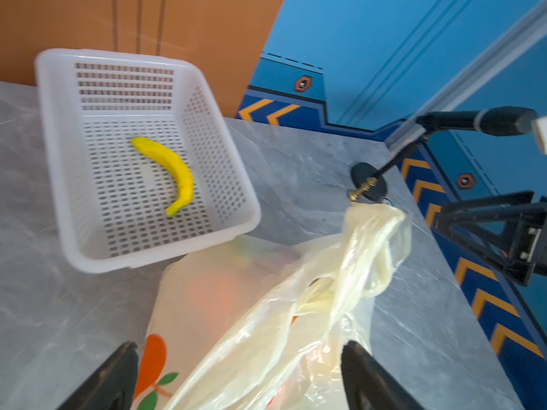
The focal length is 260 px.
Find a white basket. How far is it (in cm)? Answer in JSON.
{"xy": [112, 98], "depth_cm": 48.0}
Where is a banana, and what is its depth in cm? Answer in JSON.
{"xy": [151, 149], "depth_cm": 46.3}
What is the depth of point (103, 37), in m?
0.449
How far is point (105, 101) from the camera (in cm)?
47.9
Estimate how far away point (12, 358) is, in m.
0.302
